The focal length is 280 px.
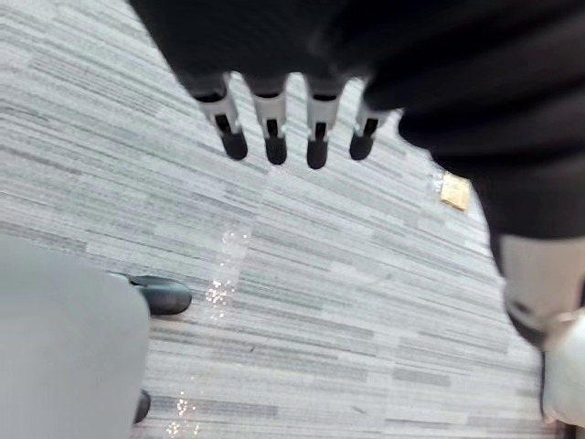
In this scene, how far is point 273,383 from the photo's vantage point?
61.9 centimetres

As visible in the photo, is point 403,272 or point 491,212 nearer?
point 491,212

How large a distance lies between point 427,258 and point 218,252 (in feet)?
2.02

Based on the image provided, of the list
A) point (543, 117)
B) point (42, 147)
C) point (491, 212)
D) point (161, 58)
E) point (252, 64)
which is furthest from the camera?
point (161, 58)

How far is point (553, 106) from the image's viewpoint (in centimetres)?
10.7

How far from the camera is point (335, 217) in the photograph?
2.379ft

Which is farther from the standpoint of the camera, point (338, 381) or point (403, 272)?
point (403, 272)

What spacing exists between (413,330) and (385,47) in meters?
0.85

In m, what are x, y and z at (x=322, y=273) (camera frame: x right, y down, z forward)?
(0.055, 0.112, 0.694)

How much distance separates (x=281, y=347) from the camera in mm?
635

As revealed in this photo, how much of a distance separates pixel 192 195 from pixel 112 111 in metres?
0.22

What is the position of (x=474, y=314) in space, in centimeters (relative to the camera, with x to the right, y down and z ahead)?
(56.6, 27.8, 90.1)

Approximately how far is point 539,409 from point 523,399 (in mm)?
118

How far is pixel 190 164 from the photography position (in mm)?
598

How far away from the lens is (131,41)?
0.58 m

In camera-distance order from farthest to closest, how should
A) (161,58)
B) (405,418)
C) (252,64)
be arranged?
(405,418) > (161,58) > (252,64)

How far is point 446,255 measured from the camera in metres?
0.88

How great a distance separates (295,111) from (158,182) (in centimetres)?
37.4

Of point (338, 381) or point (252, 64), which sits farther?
point (338, 381)

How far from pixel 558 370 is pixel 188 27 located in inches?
53.13

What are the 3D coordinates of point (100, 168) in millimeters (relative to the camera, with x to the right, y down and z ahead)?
(-385, -115, 534)

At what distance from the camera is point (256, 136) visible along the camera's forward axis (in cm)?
66.1

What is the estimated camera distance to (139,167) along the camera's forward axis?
1.835 feet
